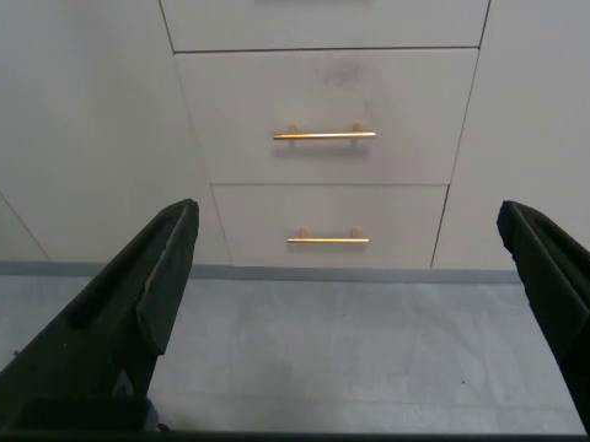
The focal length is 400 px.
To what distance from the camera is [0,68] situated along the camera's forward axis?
591 mm

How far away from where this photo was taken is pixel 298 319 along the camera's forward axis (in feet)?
2.877

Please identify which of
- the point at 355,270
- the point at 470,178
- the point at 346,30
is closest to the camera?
the point at 346,30

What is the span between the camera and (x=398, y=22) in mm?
489

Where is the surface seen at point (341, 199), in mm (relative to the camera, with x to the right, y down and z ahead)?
(83, -38, 704)

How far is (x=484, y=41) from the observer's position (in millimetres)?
493

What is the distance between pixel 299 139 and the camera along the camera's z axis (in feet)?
1.940

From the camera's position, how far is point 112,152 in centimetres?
68.2

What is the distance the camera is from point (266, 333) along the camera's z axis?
86.9cm

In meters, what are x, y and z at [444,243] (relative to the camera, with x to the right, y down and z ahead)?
(0.293, 0.044, 0.764)

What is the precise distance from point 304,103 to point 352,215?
237 millimetres

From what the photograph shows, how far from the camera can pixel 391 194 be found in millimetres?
688

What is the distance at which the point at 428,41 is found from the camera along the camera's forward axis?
1.642 ft

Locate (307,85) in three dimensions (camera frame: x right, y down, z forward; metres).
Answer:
(0.019, -0.191, 0.559)

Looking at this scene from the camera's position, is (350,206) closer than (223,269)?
Yes

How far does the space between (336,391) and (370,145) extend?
18.46 inches

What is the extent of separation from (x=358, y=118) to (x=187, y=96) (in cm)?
25.1

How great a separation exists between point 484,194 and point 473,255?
0.167 m

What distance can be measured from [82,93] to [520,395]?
2.937ft

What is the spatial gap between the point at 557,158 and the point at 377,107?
307 mm

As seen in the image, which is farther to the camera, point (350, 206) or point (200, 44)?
point (350, 206)

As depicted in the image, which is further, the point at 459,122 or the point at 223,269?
the point at 223,269

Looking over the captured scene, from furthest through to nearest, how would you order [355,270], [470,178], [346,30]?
[355,270] > [470,178] > [346,30]
